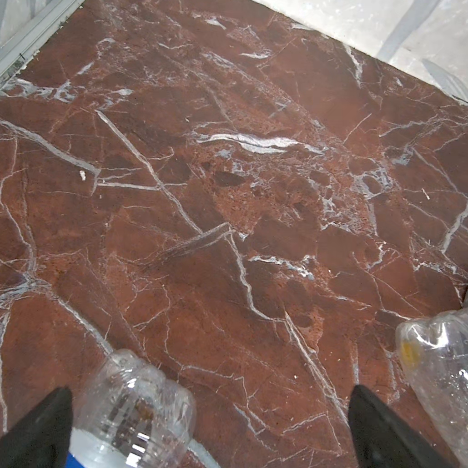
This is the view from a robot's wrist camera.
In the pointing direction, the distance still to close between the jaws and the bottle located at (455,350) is 3.3 inches.
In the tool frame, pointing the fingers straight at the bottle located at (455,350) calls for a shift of 6.4 inches right and 2.7 inches down.
